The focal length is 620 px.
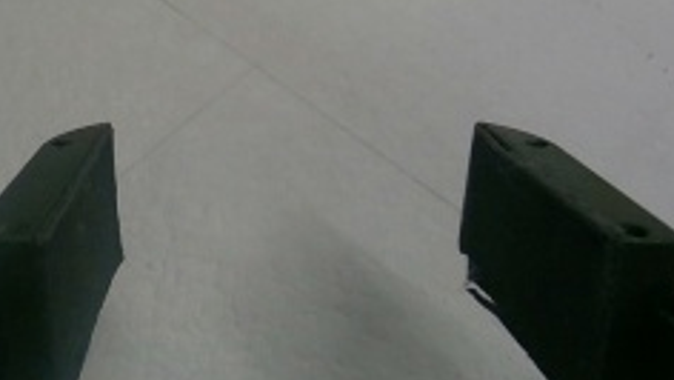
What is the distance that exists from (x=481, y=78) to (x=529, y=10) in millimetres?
32

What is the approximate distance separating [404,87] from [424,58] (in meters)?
0.01

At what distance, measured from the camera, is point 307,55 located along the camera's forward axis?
0.552 ft

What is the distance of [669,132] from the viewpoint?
0.552ft

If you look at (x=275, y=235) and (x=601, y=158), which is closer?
(x=275, y=235)

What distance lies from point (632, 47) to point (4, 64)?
0.17m

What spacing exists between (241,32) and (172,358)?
0.298 feet

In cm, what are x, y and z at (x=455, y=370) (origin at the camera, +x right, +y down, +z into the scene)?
(2.3, 3.5, 13.2)

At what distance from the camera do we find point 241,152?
0.15 meters

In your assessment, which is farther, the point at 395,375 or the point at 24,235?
the point at 395,375

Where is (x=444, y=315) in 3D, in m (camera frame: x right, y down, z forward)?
(0.021, 0.026, 0.137)

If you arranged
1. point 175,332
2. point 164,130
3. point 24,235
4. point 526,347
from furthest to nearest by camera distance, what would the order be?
point 164,130 → point 175,332 → point 526,347 → point 24,235

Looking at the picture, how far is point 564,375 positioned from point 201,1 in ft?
0.45

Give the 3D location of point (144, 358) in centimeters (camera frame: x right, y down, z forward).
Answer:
(-3.9, 3.4, 12.4)

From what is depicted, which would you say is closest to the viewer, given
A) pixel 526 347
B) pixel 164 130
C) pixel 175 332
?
pixel 526 347

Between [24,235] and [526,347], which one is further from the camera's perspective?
[526,347]

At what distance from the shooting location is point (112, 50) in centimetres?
16.2

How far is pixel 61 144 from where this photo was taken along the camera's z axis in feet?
0.29

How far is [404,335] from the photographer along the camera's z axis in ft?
0.44

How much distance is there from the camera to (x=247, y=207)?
14.4 centimetres

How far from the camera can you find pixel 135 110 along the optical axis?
153 millimetres

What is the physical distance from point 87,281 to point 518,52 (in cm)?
13.5

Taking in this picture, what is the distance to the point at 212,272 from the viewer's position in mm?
135
